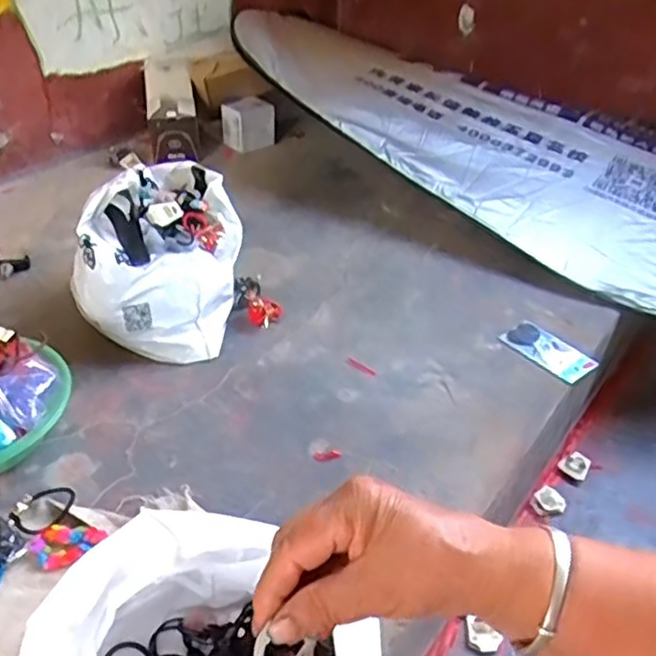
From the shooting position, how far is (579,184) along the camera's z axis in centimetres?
135.2

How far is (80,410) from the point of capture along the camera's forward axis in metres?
0.881

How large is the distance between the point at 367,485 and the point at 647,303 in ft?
3.198

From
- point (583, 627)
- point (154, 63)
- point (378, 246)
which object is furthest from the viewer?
point (154, 63)

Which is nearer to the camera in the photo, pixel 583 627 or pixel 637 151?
pixel 583 627

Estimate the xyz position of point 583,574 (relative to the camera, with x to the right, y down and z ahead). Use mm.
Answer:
(120, 116, 307)

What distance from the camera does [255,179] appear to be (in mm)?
1642

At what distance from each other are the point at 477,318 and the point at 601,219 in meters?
0.395

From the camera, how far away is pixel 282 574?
30.5 centimetres

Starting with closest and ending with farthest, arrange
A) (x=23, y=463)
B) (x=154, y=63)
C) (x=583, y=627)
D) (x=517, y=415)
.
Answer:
(x=583, y=627)
(x=23, y=463)
(x=517, y=415)
(x=154, y=63)

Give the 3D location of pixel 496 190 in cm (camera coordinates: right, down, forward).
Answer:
(34.3, -28.0, 132.9)

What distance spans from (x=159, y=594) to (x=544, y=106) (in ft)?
4.717

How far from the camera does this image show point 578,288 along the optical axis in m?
1.155

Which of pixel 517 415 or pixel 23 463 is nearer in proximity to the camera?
pixel 23 463

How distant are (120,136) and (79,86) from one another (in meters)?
0.182

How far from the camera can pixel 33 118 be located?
1449mm

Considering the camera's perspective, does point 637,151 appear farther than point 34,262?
Yes

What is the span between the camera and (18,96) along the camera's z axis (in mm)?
1406

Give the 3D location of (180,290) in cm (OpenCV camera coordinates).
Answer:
(-21.9, -5.5, 97.0)

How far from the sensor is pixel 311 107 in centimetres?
142.0

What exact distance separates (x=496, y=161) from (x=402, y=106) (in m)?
0.291

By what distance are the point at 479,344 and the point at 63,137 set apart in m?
1.089

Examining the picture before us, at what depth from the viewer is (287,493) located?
0.791 m
